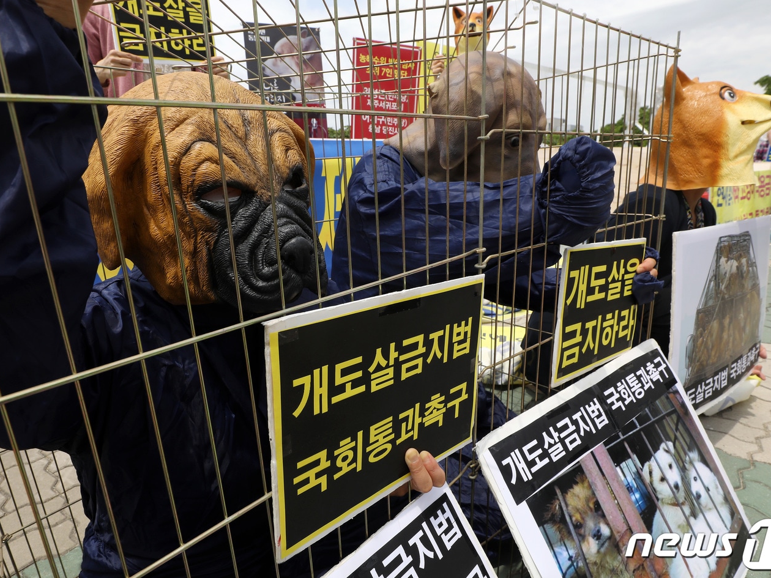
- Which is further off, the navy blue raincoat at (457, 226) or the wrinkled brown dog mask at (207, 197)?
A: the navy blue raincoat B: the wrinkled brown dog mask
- A
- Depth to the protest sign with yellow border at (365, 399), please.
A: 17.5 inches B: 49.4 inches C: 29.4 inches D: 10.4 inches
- C
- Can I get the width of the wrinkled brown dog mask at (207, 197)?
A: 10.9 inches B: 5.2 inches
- A
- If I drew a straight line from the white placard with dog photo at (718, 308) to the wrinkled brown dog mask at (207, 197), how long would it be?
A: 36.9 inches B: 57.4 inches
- B
